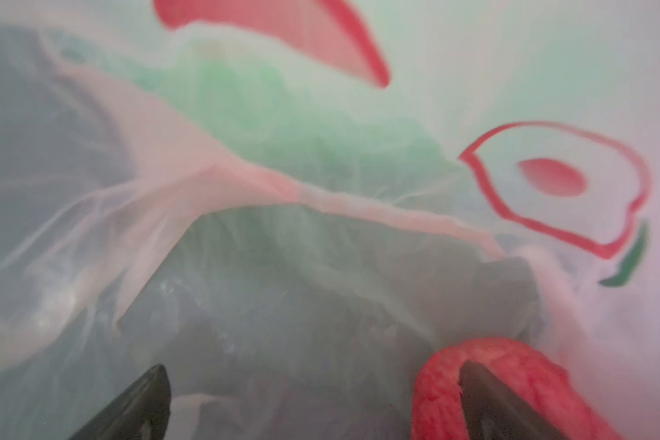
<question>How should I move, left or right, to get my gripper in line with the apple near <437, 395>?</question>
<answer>Right.</answer>
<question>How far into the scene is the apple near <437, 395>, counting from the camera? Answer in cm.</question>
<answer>13.2 centimetres.</answer>
